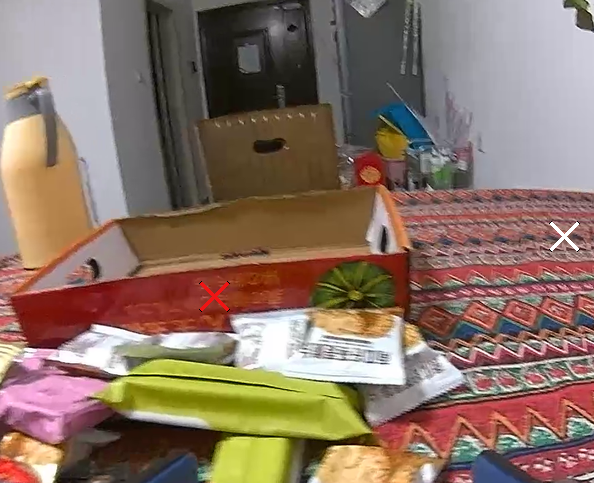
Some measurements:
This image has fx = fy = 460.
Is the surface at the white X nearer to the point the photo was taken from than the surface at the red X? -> No
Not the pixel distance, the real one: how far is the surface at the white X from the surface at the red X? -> 44 cm
